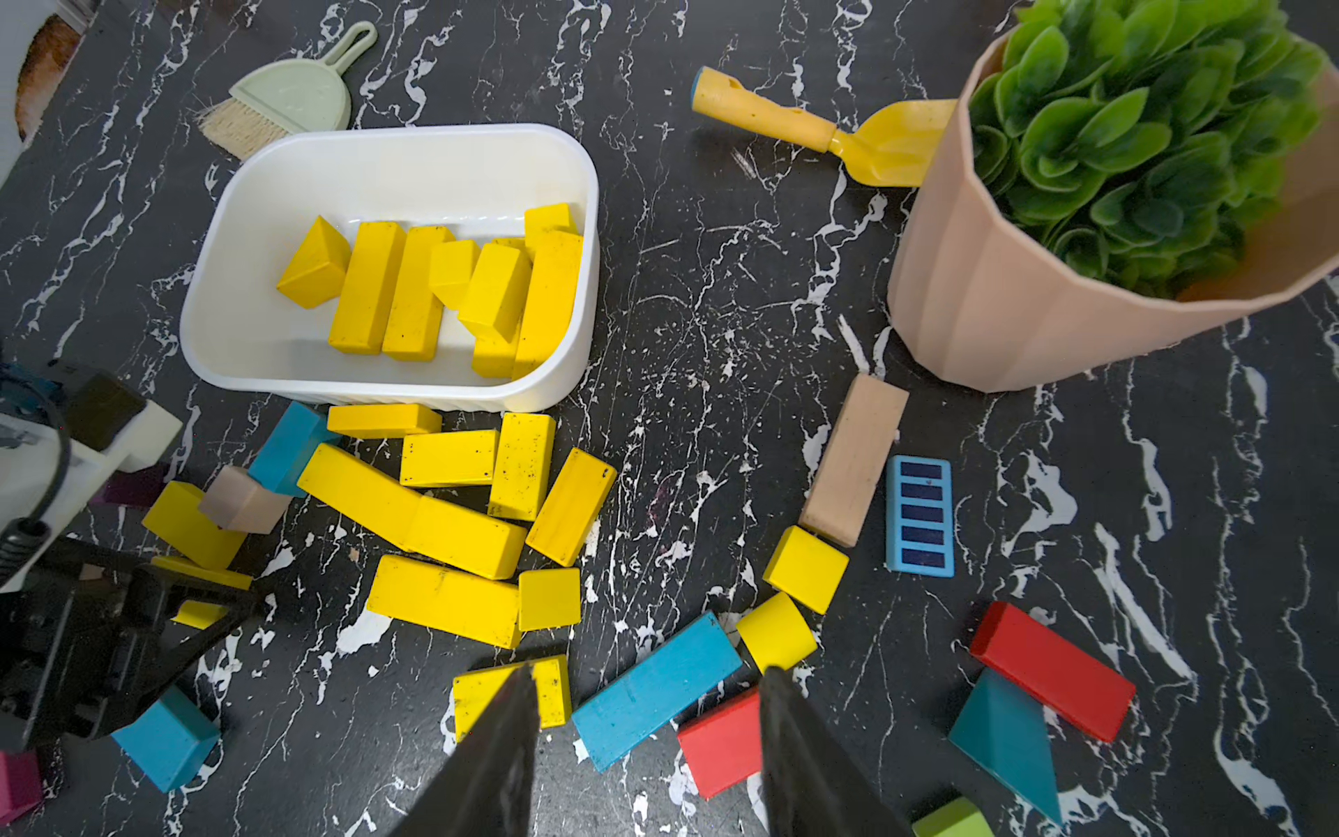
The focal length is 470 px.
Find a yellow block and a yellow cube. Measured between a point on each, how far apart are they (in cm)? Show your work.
Yellow block: at (379, 248), depth ≈ 33.2 cm
Yellow cube: at (806, 568), depth ≈ 23.6 cm
Difference across the image ≈ 32.6 cm
Depth difference = 33.2 - 23.6 = 9.6 cm
Total distance = √(difference across the image² + depth difference²) = √(32.6² + 9.6²) = 34.0 cm
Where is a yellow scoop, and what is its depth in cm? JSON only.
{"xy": [886, 155], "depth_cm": 31.3}
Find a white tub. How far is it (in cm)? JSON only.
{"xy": [467, 176], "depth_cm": 31.6}
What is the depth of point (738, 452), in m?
0.28
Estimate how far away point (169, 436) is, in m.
0.23
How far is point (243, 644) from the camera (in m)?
0.29
